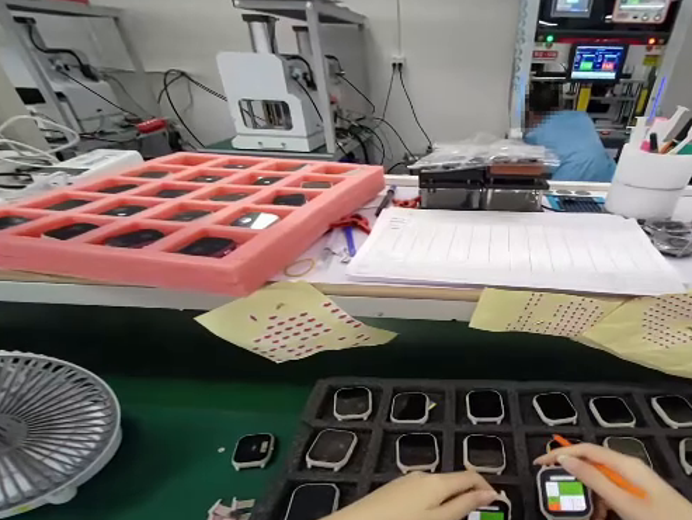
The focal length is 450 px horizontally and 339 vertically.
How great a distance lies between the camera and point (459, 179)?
566mm

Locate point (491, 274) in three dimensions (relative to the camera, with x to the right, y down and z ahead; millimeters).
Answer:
(130, 16, 389)

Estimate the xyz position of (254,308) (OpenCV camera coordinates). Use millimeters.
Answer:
(-83, 63, 446)

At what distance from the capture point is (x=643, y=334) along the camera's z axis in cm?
35.5

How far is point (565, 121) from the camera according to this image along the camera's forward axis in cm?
204.6

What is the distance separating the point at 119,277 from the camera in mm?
419

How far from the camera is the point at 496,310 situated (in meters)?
0.370

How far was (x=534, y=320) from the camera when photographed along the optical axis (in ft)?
1.210

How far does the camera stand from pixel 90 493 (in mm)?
466

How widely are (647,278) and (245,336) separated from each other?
392mm

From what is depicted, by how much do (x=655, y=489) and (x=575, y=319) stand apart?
0.602 ft

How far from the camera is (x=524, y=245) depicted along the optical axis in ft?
1.426

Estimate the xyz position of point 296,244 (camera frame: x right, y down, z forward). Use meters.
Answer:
(-0.043, -0.017, 0.452)

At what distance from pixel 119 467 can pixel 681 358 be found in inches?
23.37

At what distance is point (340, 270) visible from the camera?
16.50 inches
